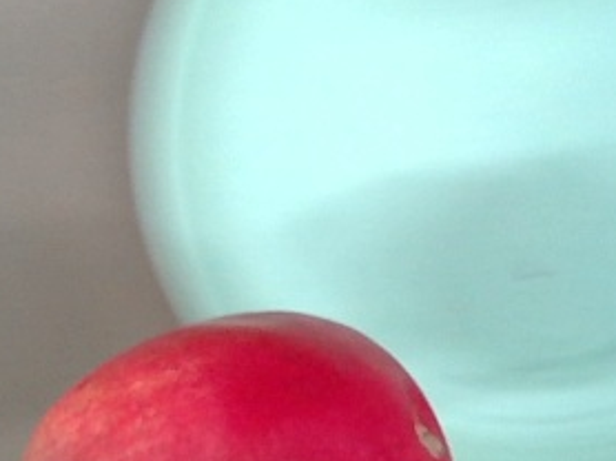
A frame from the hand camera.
1. From the camera, how far is pixel (368, 189) (inches)? No need to be exact.
~10 inches.
2. Find the depth of pixel (497, 171). [inches] No need to be exact.
~10 inches.
3. Range to pixel (459, 47) (inches)? No need to be exact.
~10 inches.
